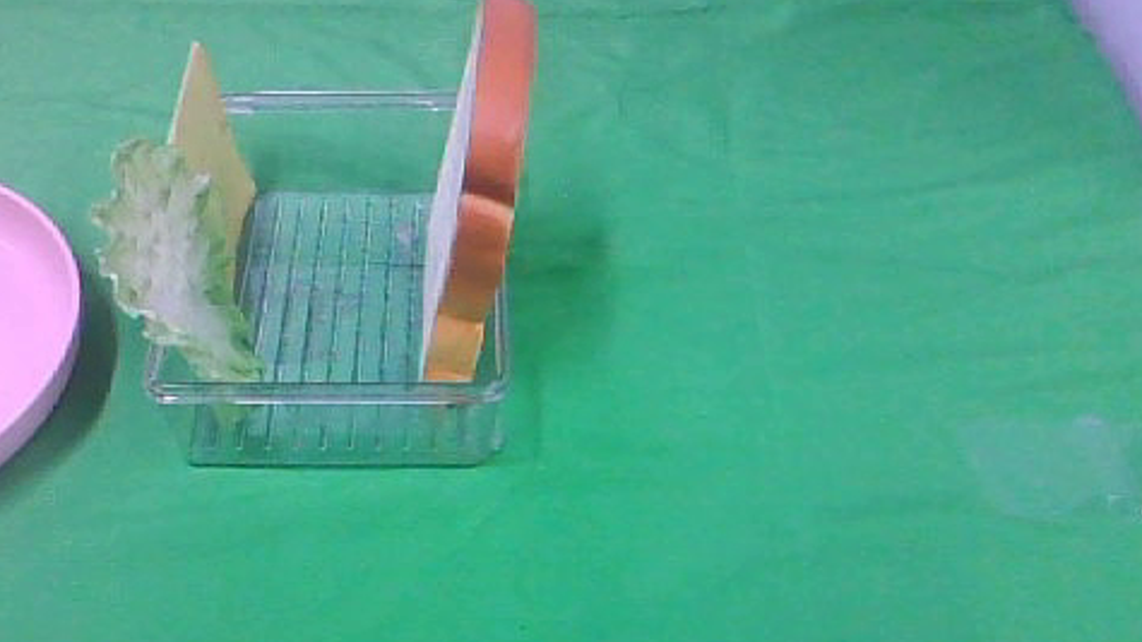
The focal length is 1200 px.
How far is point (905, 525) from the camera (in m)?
0.44
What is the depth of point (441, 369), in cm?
46.9
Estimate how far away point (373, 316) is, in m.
0.52
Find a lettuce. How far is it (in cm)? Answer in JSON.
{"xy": [164, 260], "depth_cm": 44.0}
